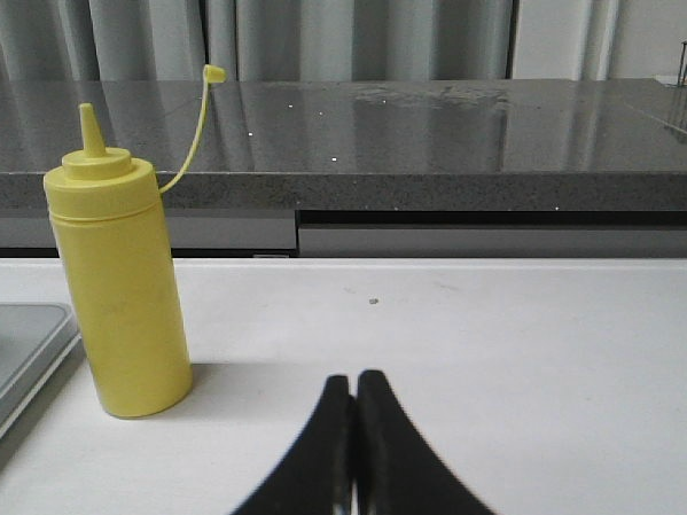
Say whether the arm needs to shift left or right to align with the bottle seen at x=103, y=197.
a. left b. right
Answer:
a
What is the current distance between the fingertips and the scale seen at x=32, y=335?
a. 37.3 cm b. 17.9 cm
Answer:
a
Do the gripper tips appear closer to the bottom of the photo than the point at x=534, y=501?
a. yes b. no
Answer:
b
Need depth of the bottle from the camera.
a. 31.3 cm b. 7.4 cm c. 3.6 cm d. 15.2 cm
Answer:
a
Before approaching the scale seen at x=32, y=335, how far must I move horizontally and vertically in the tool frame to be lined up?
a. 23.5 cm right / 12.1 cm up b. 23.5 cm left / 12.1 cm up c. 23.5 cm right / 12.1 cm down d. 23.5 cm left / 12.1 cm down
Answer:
d
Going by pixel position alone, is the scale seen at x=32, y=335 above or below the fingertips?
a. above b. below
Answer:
a
